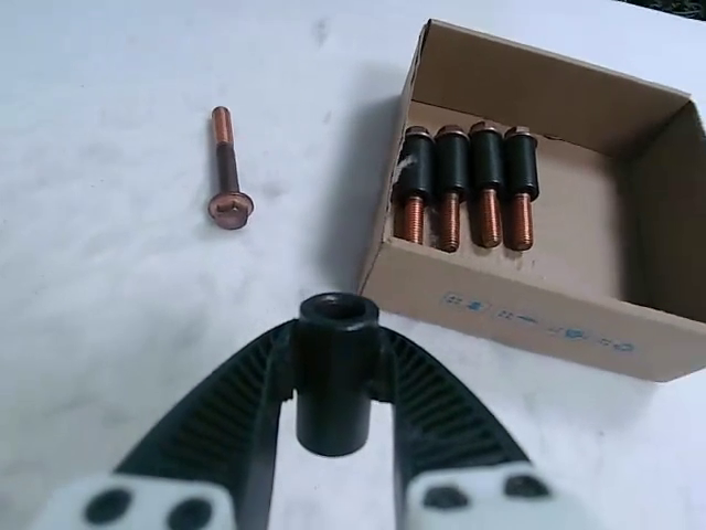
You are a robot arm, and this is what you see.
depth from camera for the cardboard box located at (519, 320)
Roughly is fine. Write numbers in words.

two hundred seven millimetres

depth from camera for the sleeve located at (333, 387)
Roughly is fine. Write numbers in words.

one hundred twenty-three millimetres

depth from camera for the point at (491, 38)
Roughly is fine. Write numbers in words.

two hundred fifty-six millimetres

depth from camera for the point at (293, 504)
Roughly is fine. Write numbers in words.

one hundred eighty millimetres

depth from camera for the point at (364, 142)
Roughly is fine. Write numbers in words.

two hundred eighty-one millimetres

